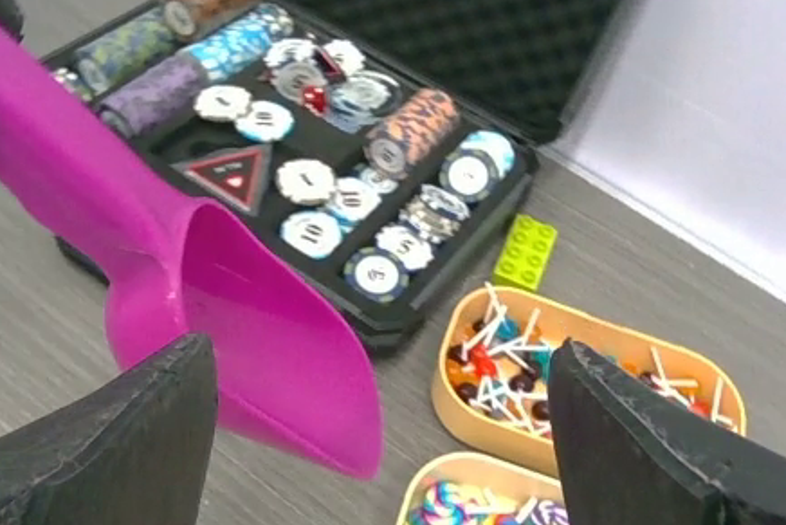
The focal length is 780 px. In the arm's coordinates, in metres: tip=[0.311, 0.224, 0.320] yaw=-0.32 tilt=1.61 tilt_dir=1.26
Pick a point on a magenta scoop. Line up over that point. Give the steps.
Magenta scoop: at (63, 186)
Going straight down, the gripper lands: below the image
Offset right in the image ≈ -0.074 m
Offset up in the image ≈ 0.048 m
Image right, in the arm's axes = (cos(yaw), sin(yaw)) = (cos(-0.32), sin(-0.32)) = (0.949, -0.315)
Image up, in the arm's axes = (-sin(yaw), cos(yaw)) = (0.315, 0.949)
Move = offset right × image right + offset up × image up = -0.074 × (0.949, -0.315) + 0.048 × (0.315, 0.949) = (-0.055, 0.069) m
New position = tip + move = (0.311, 0.224) + (-0.055, 0.069) = (0.256, 0.293) m
Distance to move = √((-0.055)² + 0.069²) = 0.088 m
Lined up already (within 0.02 m)? 0.088 ≥ 0.02, so no
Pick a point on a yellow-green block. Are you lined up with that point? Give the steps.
Yellow-green block: at (530, 240)
Going straight down, the gripper lands: below the image
Offset right in the image ≈ 0.155 m
Offset up in the image ≈ 0.309 m
Image right, in the arm's axes = (cos(yaw), sin(yaw)) = (cos(-0.32), sin(-0.32)) = (0.949, -0.315)
Image up, in the arm's axes = (-sin(yaw), cos(yaw)) = (0.315, 0.949)
Move = offset right × image right + offset up × image up = 0.155 × (0.949, -0.315) + 0.309 × (0.315, 0.949) = (0.244, 0.244) m
New position = tip + move = (0.311, 0.224) + (0.244, 0.244) = (0.555, 0.468) m
Distance to move = √(0.244² + 0.244²) = 0.345 m
Lined up (within 0.02 m)? 0.345 ≥ 0.02, so no
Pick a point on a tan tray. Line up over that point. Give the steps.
Tan tray: at (493, 435)
Going straight down, the gripper lands: below the image
Offset right in the image ≈ 0.112 m
Offset up in the image ≈ 0.146 m
Image right, in the arm's axes = (cos(yaw), sin(yaw)) = (cos(-0.32), sin(-0.32)) = (0.949, -0.315)
Image up, in the arm's axes = (-sin(yaw), cos(yaw)) = (0.315, 0.949)
Move = offset right × image right + offset up × image up = 0.112 × (0.949, -0.315) + 0.146 × (0.315, 0.949) = (0.152, 0.103) m
New position = tip + move = (0.311, 0.224) + (0.152, 0.103) = (0.463, 0.327) m
Distance to move = √(0.152² + 0.103²) = 0.184 m
Lined up already (within 0.02 m)? 0.184 ≥ 0.02, so no
